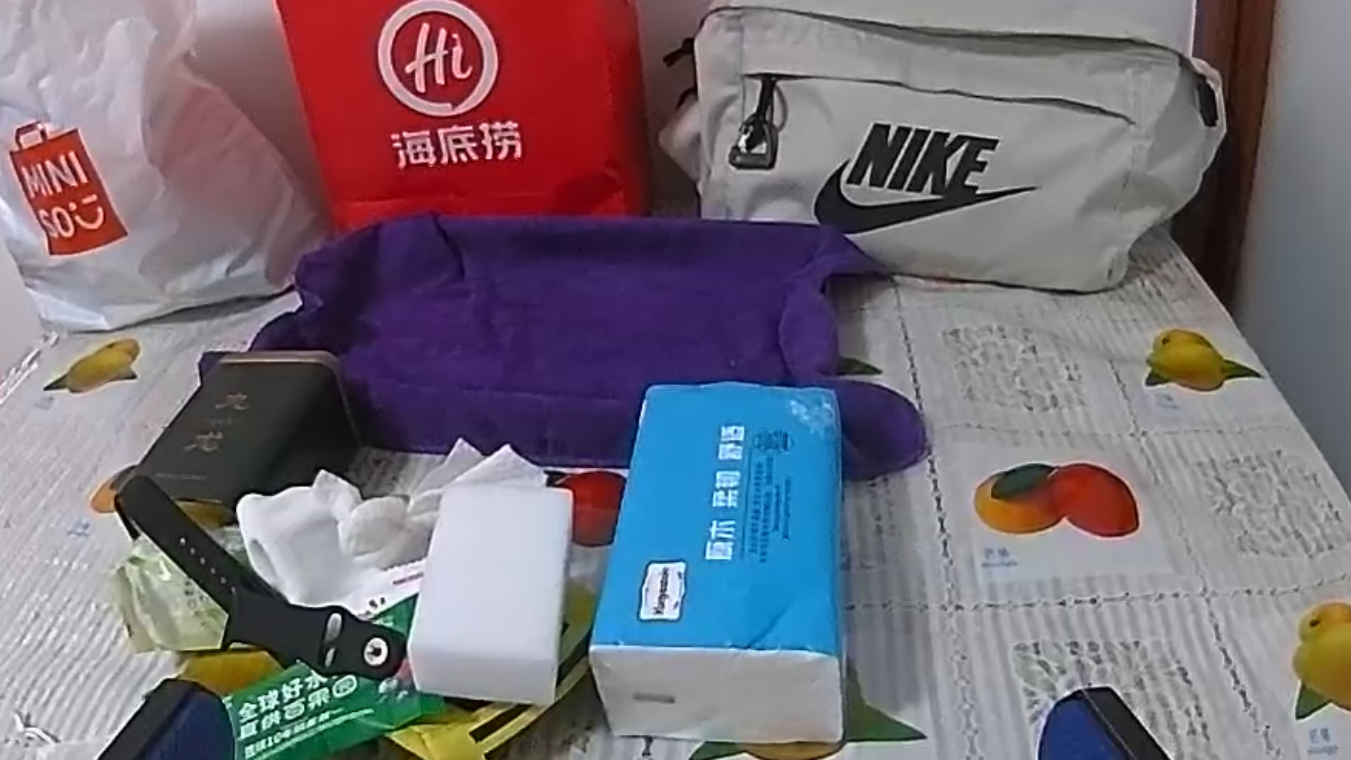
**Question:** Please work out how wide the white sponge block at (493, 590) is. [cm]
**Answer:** Close to 5.1 centimetres.

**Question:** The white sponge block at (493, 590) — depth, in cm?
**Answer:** Depth: 33.2 centimetres.

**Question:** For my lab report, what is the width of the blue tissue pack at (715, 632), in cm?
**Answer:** It measures about 8.6 centimetres.

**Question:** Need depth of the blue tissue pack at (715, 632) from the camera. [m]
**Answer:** Roughly 0.320 metres from the viewpoint.

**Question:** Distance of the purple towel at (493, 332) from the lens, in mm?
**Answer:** The depth is 593 millimetres.

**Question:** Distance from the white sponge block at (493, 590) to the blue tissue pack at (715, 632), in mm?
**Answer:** Straight line: 80 millimetres.

